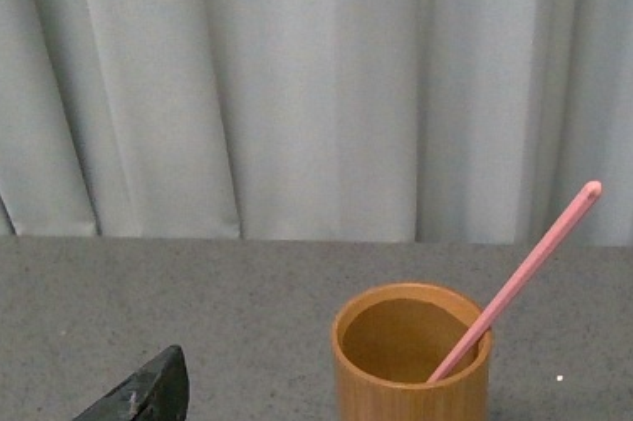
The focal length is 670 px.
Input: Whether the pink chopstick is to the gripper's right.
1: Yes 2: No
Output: 1
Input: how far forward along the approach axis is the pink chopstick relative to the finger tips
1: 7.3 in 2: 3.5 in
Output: 1
